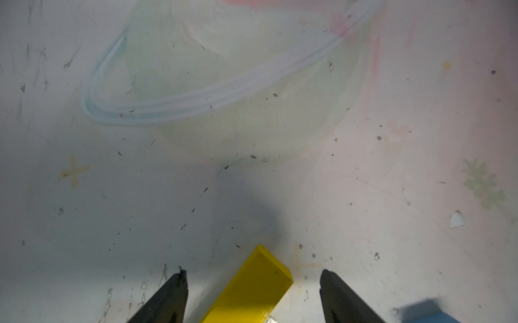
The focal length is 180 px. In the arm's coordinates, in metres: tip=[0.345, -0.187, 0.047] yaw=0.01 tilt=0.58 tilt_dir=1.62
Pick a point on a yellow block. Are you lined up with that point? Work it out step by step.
Yellow block: at (245, 303)
Where the gripper would land: (255, 257)
Gap right in the image ~ -0.006 m
Gap up in the image ~ -0.027 m
Image right, in the arm's axes = (cos(yaw), sin(yaw)) = (cos(0.01), sin(0.01)) = (1.000, 0.010)
Image up, in the arm's axes = (-sin(yaw), cos(yaw)) = (-0.010, 1.000)
Move = gap right * image right + gap up * image up = -0.006 * (1.000, 0.010) + (-0.027) * (-0.010, 1.000) = (-0.006, -0.027) m
Target = tip + move = (0.345, -0.187) + (-0.006, -0.027) = (0.339, -0.214) m
Distance to move = sqrt((-0.006)**2 + (-0.027)**2) = 0.028 m
Lined up (within 0.02 m)? 0.028 >= 0.02, so no
